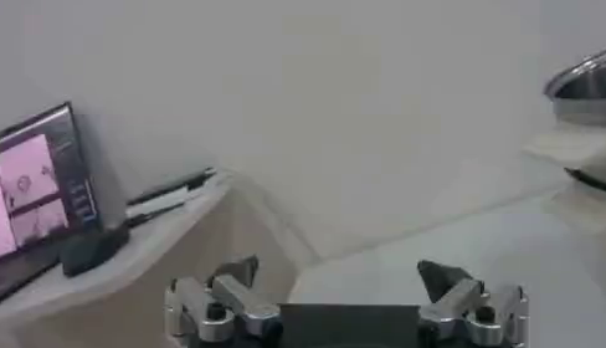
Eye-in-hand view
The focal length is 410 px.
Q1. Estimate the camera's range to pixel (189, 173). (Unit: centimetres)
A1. It's about 80 cm away.

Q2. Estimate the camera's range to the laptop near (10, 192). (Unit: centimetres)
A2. It's about 83 cm away.

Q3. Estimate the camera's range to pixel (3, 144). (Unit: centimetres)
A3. It's about 84 cm away.

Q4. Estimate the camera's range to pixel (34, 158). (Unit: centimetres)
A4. It's about 82 cm away.

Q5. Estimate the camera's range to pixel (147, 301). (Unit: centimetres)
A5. It's about 90 cm away.

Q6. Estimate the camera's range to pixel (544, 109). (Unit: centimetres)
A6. It's about 64 cm away.

